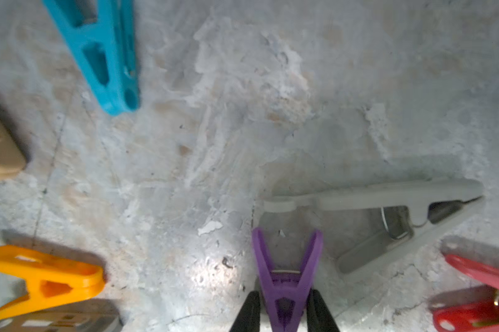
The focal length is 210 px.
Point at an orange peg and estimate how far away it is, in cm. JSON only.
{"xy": [62, 281], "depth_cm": 8.8}
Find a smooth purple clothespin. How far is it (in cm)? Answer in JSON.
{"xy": [285, 285], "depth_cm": 8.8}
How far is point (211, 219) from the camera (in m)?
0.091
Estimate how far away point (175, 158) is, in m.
0.086
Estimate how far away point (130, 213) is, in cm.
9.1
